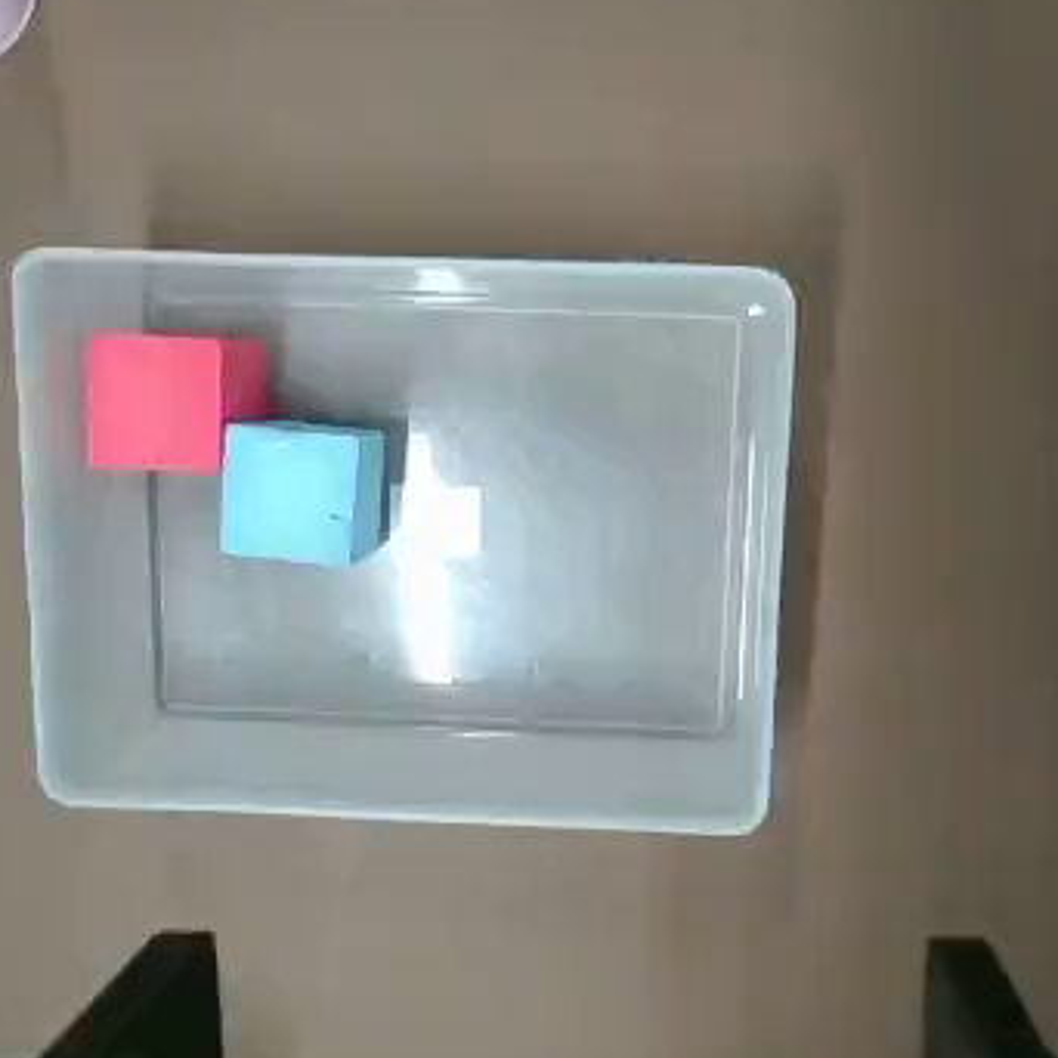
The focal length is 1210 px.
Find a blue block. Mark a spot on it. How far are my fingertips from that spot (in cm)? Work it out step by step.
Where the fingertips would meet: pixel (579, 957), depth ≈ 15.6 cm
Blue block: pixel (304, 487), depth ≈ 54.3 cm
Forward = object depth - fingertip depth = 54.3 - 15.6 = 38.7 cm
Right of the fingertips ≈ -14.5 cm
Down from the fingertips ≈ -8.7 cm
Straight-line distance = sqrt(forward^2 + right^2 + down^2) = sqrt(38.7^2 + (-14.5)^2 + (-8.7)^2) = 42.2 cm
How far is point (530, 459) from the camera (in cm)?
59.7
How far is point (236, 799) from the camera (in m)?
0.534
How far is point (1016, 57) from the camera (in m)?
0.562
